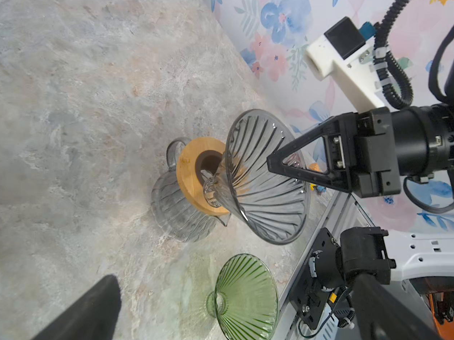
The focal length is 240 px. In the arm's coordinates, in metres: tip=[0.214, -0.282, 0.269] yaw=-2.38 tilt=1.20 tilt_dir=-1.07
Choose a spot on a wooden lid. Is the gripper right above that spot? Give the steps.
Wooden lid: pixel (205, 147)
Going straight down, the gripper lands at: (100, 328)
Error right in the image ≈ 0.052 m
Error up in the image ≈ 0.182 m
Image right, in the arm's axes = (cos(yaw), sin(yaw)) = (cos(-2.38), sin(-2.38)) = (-0.724, -0.690)
Image up, in the arm's axes = (-sin(yaw), cos(yaw)) = (0.690, -0.724)
Move = error right * image right + error up * image up = 0.052 * (-0.724, -0.690) + 0.182 * (0.690, -0.724) = (0.088, -0.168) m
Target = tip + move = (0.214, -0.282) + (0.088, -0.168) = (0.302, -0.450) m
Length of the move = sqrt(0.088^2 + (-0.168)^2) = 0.190 m
Lined up (within 0.02 m)? 0.190 >= 0.02, so no
